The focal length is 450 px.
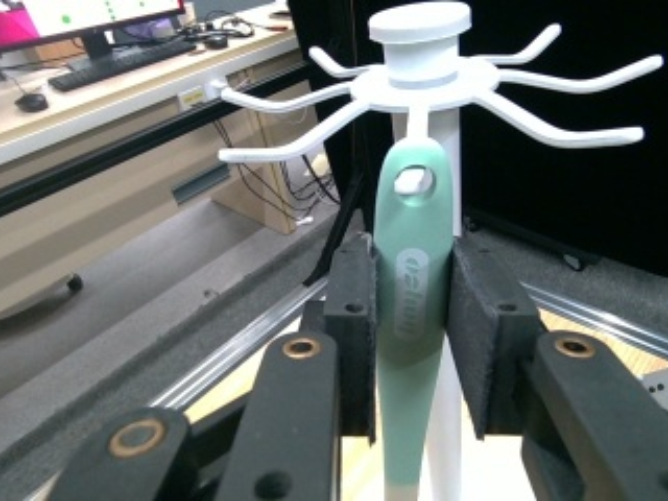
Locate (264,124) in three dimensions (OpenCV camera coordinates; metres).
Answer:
(-0.241, -0.442, 1.606)

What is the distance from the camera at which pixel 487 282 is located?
0.086 meters

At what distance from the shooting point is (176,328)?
154.7cm

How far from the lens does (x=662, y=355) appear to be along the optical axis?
0.509 meters

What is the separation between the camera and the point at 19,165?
1147 millimetres

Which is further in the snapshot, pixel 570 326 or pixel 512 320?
pixel 570 326

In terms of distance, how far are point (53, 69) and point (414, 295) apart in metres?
1.824

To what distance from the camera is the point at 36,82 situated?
57.25 inches

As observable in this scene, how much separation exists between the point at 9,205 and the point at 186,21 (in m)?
1.194

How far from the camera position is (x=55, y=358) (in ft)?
5.027

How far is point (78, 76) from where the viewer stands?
4.544ft

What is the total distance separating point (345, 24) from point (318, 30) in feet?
0.375

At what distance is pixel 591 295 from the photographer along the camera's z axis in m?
1.374

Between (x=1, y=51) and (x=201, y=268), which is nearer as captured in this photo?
(x=1, y=51)

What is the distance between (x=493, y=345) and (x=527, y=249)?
1661 millimetres

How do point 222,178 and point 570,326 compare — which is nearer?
point 570,326

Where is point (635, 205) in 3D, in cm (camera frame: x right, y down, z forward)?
(81.3, -12.1, 115.9)
